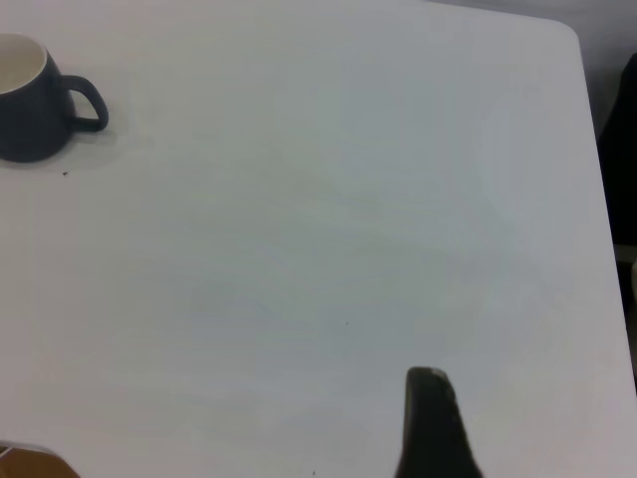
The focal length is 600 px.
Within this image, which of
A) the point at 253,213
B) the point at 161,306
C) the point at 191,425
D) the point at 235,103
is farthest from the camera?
the point at 235,103

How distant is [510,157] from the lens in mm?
604

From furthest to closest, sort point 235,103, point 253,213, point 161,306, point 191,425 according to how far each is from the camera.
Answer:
point 235,103
point 253,213
point 161,306
point 191,425

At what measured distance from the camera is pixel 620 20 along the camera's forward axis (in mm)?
764

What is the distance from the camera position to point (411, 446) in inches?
3.79

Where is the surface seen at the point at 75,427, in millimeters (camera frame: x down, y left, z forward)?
(134, 173, 446)

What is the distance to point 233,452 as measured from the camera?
0.444 m

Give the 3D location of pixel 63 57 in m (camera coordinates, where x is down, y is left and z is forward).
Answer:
(-0.194, 0.259, 0.633)

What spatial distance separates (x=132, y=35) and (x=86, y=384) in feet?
1.260

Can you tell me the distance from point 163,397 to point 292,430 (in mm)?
100

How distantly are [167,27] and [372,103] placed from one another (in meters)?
0.241

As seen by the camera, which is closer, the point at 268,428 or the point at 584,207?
the point at 268,428

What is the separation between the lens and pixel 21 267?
0.509m

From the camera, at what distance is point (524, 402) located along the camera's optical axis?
1.568 ft

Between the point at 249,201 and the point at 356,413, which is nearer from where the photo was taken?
the point at 356,413

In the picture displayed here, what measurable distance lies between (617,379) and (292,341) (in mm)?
264

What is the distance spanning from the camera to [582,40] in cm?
79.3

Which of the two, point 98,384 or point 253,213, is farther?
point 253,213

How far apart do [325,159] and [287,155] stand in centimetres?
3.8

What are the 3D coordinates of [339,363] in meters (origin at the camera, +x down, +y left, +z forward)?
(0.096, -0.021, 0.484)

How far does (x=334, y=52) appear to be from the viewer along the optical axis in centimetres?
66.4

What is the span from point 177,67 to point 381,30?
0.758 feet

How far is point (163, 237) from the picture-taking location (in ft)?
1.745
